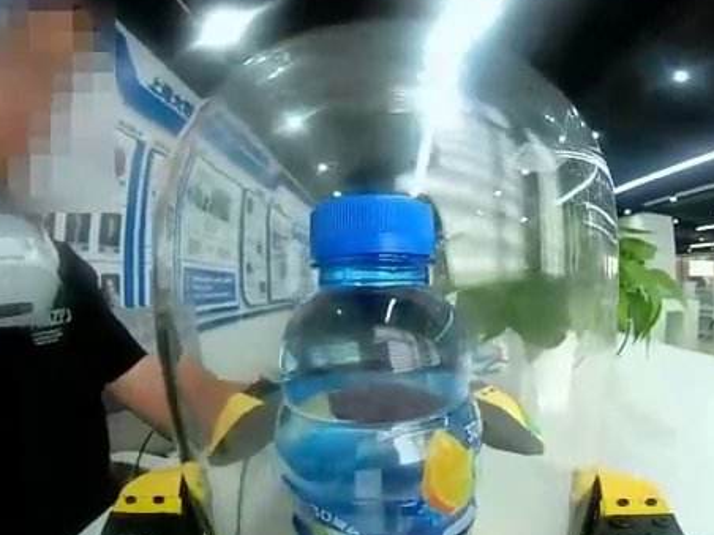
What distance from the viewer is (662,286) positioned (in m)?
0.303

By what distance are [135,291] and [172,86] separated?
148.7 cm

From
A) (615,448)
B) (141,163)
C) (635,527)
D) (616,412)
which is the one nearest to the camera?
(635,527)

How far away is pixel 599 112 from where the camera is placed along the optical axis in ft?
7.862

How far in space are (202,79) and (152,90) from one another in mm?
752

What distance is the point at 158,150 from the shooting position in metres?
1.870

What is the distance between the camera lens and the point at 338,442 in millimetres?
77

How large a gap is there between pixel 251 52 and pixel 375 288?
9.750ft

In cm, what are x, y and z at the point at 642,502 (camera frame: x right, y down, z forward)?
(7.8, 6.3, 4.9)

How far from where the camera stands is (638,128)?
7.605 ft

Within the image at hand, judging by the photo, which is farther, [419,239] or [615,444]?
[615,444]

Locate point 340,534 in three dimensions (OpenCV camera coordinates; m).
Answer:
(-0.007, 0.073, 0.071)

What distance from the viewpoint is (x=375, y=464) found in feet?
0.241

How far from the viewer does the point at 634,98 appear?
1983 millimetres

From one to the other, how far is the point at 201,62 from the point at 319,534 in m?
3.134

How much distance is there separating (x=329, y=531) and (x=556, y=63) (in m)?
3.126

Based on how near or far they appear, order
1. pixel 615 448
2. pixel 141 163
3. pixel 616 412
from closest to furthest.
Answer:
pixel 615 448, pixel 616 412, pixel 141 163

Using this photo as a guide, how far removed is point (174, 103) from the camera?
6.497ft

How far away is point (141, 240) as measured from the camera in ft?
5.674

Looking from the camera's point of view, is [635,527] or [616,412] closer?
[635,527]

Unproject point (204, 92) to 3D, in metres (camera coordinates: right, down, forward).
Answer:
(-1.328, -1.542, 2.385)

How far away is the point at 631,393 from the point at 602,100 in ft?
10.204
